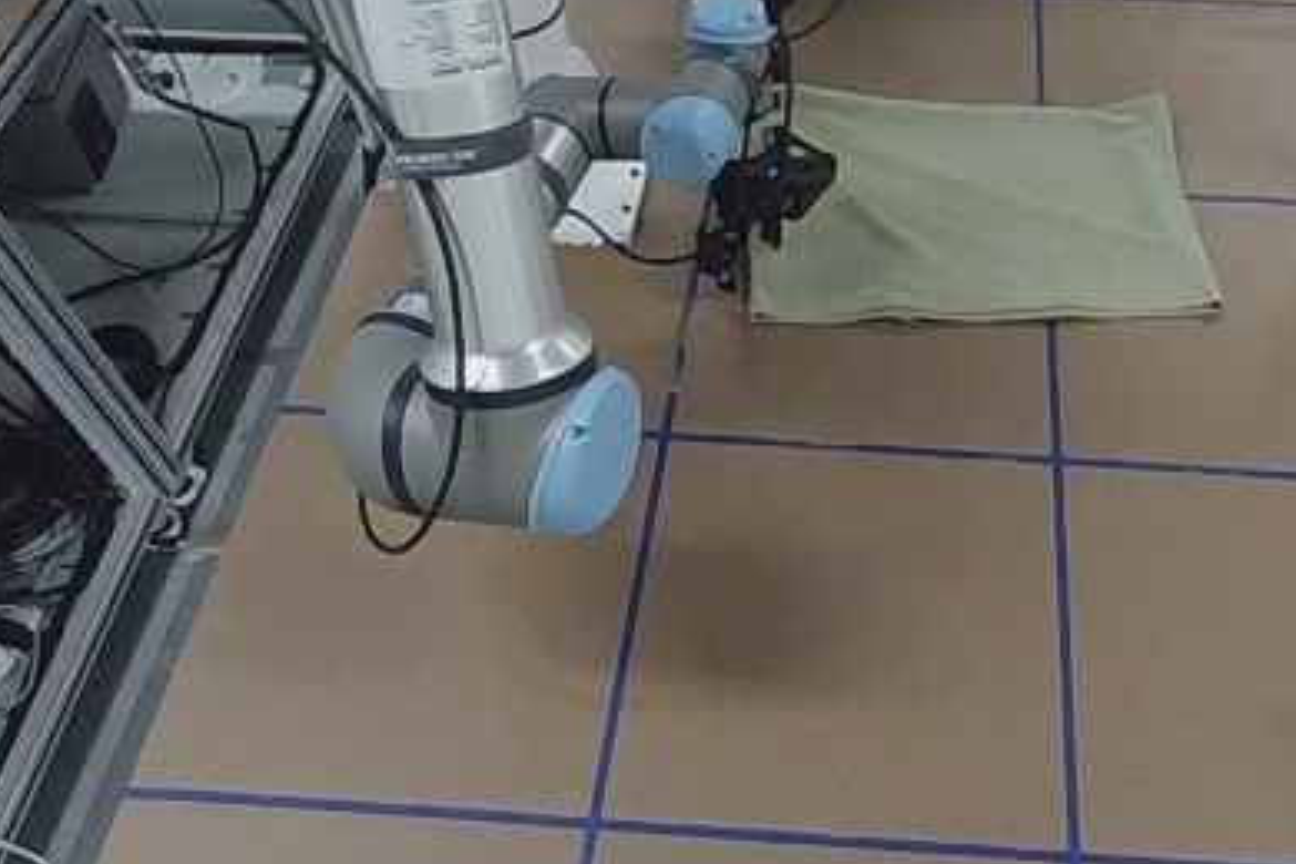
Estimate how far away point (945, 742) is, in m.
1.058
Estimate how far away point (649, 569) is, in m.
1.158
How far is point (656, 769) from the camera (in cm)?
104.7
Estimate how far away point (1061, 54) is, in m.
1.622
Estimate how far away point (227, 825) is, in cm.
101.8
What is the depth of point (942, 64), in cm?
159.9
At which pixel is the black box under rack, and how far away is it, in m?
(58, 141), 2.421 m
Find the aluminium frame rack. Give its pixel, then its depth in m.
(8, 456), 2.063 m
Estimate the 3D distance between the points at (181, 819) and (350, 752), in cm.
14.0
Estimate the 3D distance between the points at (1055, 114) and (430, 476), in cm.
98.4
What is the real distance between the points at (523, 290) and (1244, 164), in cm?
103.5
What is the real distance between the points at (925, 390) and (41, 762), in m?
1.481
